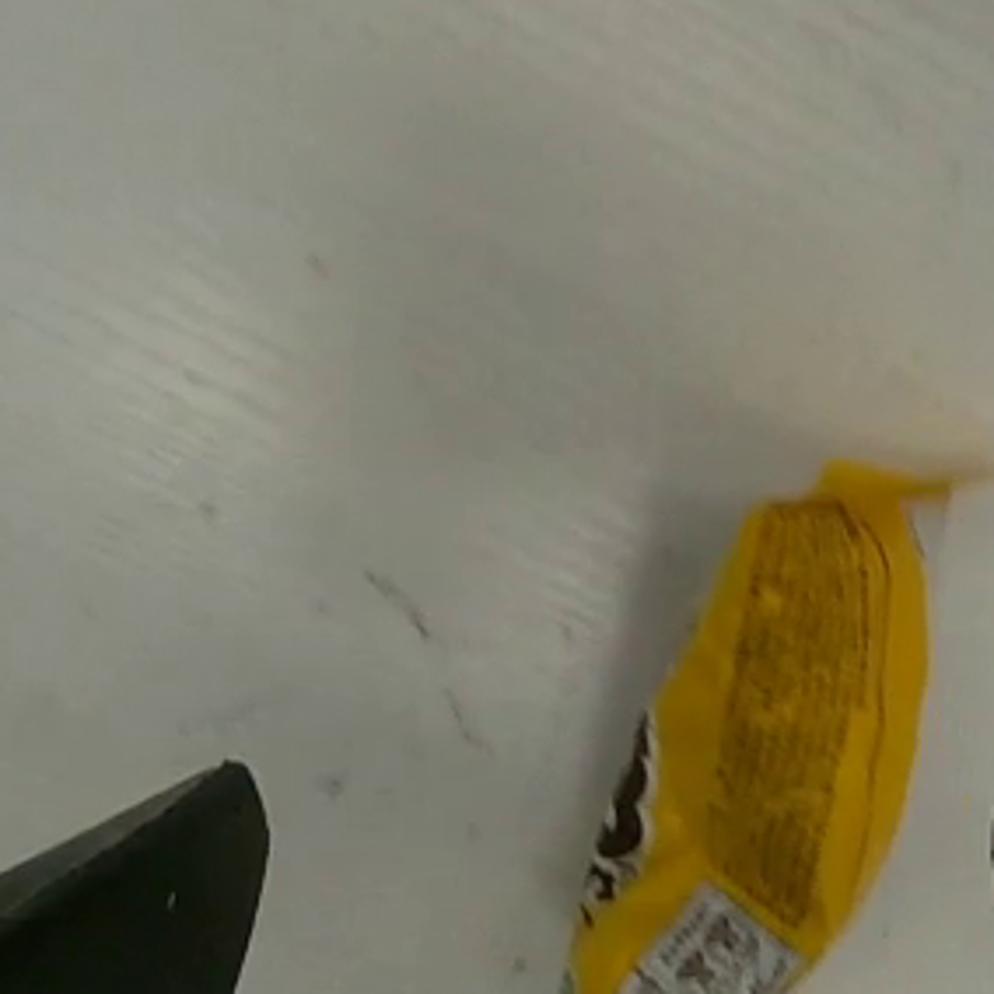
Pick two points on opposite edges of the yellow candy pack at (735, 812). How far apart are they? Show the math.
Actual size ≈ 4.2 cm
Opposite edges: (626, 772), (876, 864)
Apparent size = √((876 − 626)² + (864 − 772)²) = 266 px
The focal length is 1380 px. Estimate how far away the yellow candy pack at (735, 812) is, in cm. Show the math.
Distance = focal length × actual size ÷ apparent size = 1380 × 4.2 ÷ 266 = 21.8 cm
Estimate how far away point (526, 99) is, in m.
0.205
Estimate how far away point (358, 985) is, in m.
0.261
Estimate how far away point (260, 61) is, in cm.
19.9
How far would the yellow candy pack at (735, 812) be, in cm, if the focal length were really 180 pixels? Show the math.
Distance = focal length × actual size ÷ apparent size = 180 × 4.2 ÷ 266 = 2.8 cm
